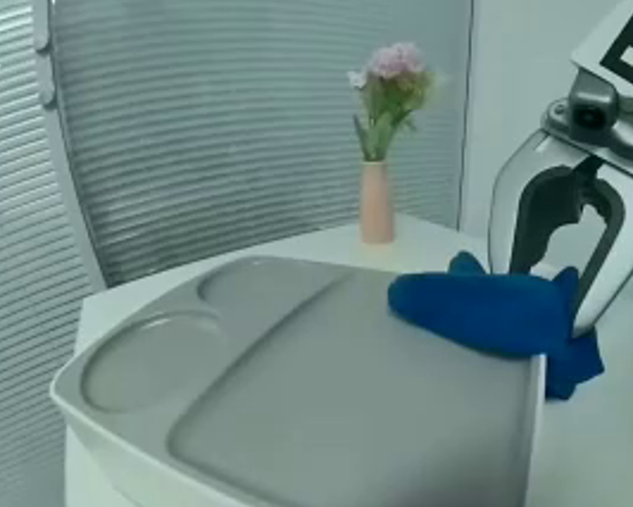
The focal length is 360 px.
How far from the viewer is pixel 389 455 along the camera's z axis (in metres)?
0.104

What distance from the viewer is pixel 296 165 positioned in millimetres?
927

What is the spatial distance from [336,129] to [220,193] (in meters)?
0.325

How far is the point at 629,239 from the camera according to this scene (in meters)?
0.143

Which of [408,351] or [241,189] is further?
[241,189]

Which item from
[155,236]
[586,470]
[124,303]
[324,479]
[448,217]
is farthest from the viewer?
[448,217]

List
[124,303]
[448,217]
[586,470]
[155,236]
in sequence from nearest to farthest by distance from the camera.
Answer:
[586,470]
[124,303]
[155,236]
[448,217]

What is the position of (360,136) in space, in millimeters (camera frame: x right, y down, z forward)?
(67, -196, 610)

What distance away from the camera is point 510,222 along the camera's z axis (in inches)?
7.63

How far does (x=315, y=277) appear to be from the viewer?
0.892 ft

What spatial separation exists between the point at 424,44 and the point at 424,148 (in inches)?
11.70

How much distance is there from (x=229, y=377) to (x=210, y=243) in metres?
0.773

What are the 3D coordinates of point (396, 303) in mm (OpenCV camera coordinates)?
(47, 29, 211)

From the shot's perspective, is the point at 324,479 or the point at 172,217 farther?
the point at 172,217

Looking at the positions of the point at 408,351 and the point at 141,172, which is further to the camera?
the point at 141,172

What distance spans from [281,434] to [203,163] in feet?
2.645

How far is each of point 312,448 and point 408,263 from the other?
465 mm

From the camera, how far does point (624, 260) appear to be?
143 mm

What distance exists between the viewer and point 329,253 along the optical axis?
617 millimetres

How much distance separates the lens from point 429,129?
1.040 meters

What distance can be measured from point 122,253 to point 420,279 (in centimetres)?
79.8

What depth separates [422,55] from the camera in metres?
0.519

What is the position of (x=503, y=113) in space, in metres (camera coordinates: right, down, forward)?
(0.527, -0.448, 0.978)
